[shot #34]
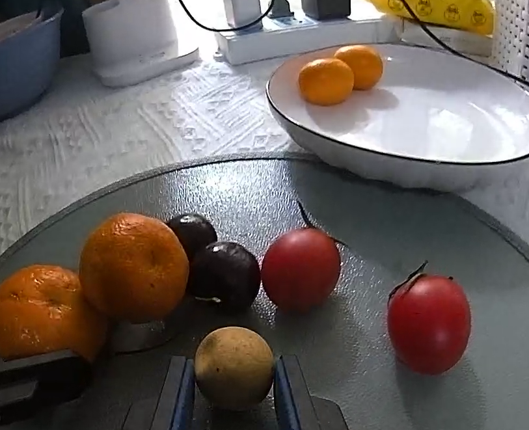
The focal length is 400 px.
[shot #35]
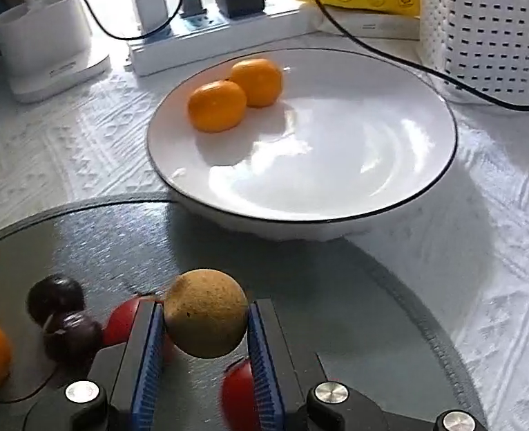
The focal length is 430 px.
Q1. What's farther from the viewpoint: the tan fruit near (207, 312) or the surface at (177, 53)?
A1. surface at (177, 53)

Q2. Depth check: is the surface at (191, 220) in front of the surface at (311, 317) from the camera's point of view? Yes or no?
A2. no

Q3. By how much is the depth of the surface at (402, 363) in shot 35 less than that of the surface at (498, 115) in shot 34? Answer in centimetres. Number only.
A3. 7.2

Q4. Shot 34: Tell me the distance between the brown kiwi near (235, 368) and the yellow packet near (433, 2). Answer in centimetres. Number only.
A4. 38.4

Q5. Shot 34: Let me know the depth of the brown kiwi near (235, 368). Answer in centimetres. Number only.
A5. 10.7

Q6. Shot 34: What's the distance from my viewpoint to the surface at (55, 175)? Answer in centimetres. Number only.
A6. 24.5

